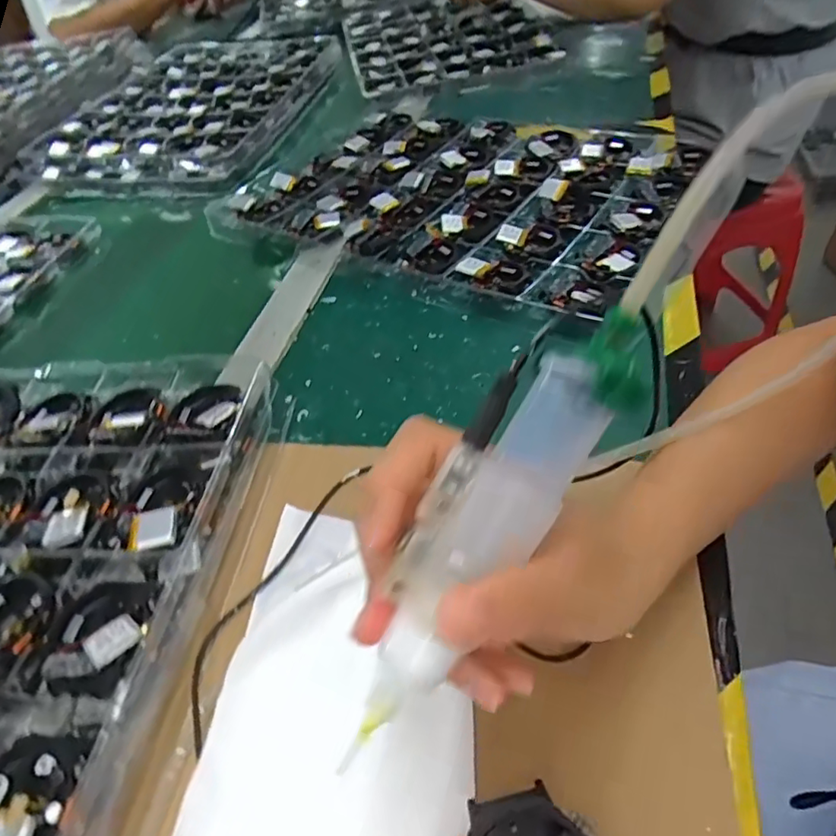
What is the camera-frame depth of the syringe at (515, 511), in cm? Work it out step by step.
Edges: (658, 367), (340, 765)
Physical size across the line of sight ≈ 15.5 cm
Size in pixels = √((658 − 340)² + (765 − 367)²) = 509 px
Focal length ≈ 580 px
Distance = focal length × physical size ÷ size in pixels = 580 × 15.5 ÷ 509 = 17.7 cm
